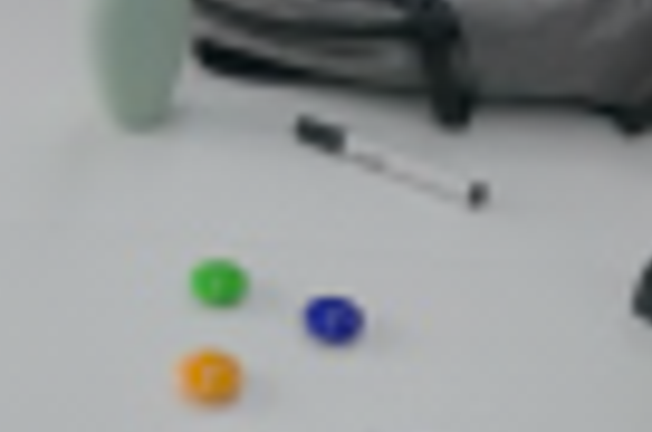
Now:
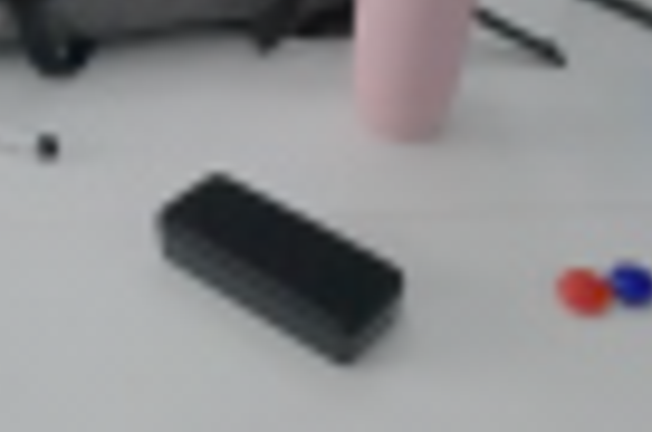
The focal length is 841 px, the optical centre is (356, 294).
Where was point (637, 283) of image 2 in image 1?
out of view
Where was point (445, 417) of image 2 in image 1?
out of view
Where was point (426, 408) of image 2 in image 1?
out of view
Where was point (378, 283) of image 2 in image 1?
out of view
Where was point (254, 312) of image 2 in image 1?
out of view
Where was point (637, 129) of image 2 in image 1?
out of view
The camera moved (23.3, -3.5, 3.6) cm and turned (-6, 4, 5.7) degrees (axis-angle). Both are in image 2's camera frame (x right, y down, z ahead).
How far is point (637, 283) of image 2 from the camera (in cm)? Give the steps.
Match in image 1: out of view, so can't triangulate
Depth ≈ 46.4 cm
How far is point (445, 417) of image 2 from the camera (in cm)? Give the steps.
Match in image 1: out of view, so can't triangulate
Depth ≈ 39.9 cm
